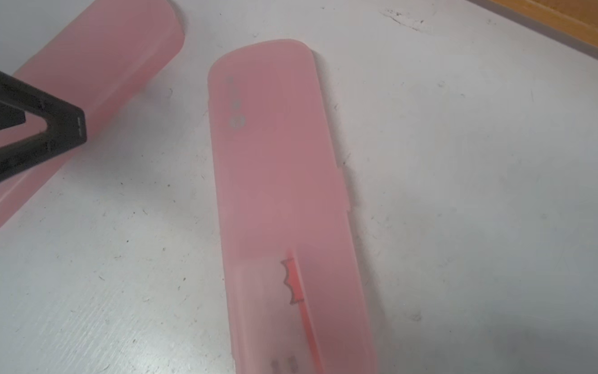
- point (x=136, y=180) camera range: 0.195 metres
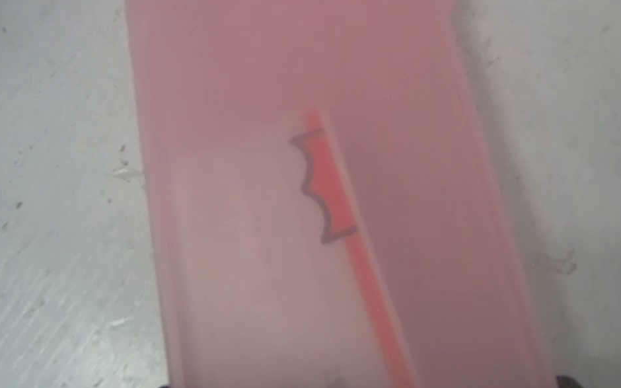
- point (x=510, y=276) camera range: 0.104 metres
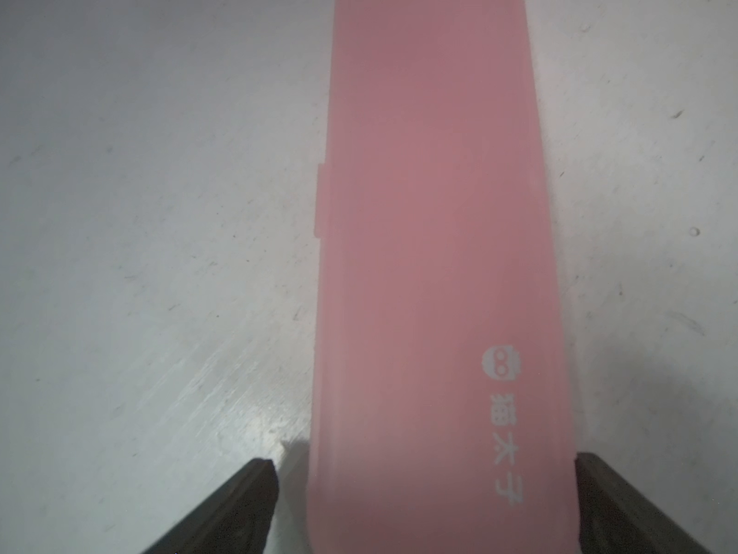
- point (x=540, y=68) camera range: 0.129 metres
